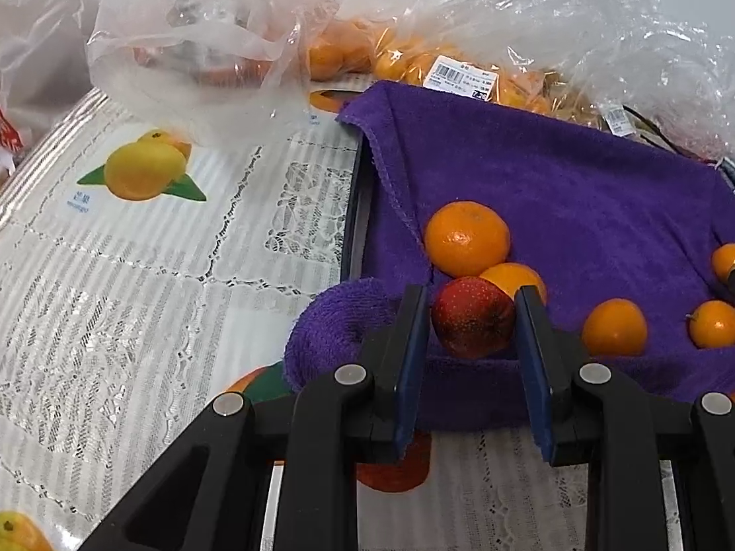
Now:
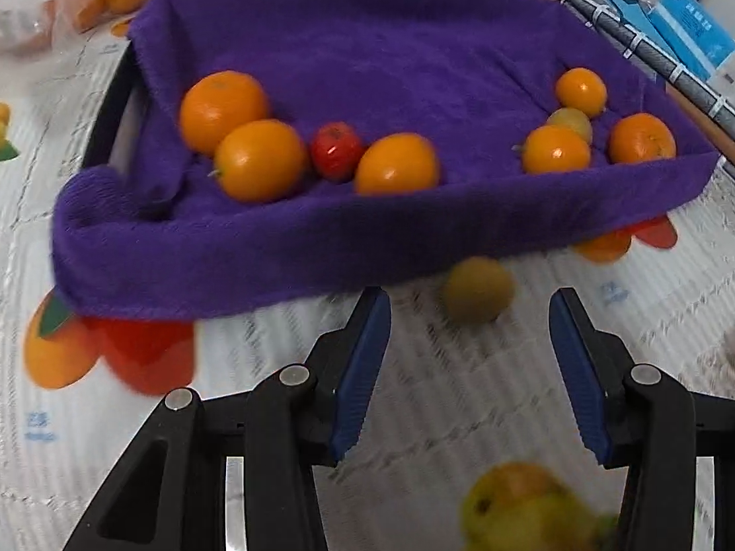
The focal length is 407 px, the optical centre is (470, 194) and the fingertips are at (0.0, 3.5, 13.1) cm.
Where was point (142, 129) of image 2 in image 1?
[369, 229]
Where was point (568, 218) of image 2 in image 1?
[720, 383]
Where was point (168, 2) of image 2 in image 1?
[389, 102]
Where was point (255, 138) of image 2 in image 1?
[513, 281]
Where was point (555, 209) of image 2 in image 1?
[715, 376]
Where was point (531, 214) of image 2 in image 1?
[699, 380]
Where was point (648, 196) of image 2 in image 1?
out of view
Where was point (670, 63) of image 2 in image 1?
out of view
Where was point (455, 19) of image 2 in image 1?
[629, 173]
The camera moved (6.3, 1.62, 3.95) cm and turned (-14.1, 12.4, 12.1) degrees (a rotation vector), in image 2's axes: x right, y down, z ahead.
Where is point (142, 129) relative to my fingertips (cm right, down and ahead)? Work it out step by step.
In image 1: (369, 229)
Lens distortion: too large to triangulate
Depth ≈ 14.2 cm
Right of the camera ≈ -15.3 cm
Down from the camera ≈ -3.0 cm
From the fingertips = (right, down, depth) - fingertips = (-15.3, -3.0, 14.2) - (0.0, 3.5, 13.1) = (-15.3, -6.5, 1.1) cm
Between the fingers? no
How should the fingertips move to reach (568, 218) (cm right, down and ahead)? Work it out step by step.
In image 1: (720, 383)
Lens distortion: too large to triangulate
Depth ≈ 17.1 cm
Right of the camera = (x - centre x) · depth / focal length = (568 - 470) · 17.1 / 407 = 4.1 cm
Down from the camera = (y - centre y) · depth / focal length = (218 - 194) · 17.1 / 407 = 1.0 cm
From the fingertips = (right, down, depth) - fingertips = (4.1, 1.0, 17.1) - (0.0, 3.5, 13.1) = (4.1, -2.5, 4.0) cm
Between the fingers? no
